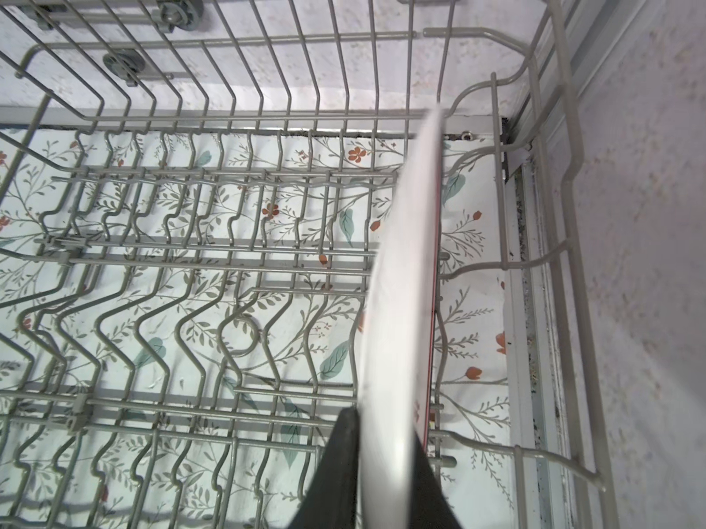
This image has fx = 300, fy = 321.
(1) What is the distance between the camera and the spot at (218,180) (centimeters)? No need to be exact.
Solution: 28
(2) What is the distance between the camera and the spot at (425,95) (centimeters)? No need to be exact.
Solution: 27
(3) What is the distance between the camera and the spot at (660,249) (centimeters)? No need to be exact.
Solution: 15
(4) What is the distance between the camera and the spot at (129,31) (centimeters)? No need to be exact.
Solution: 26
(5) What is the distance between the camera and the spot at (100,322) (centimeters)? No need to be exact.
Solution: 26
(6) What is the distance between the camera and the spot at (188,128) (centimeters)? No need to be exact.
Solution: 30
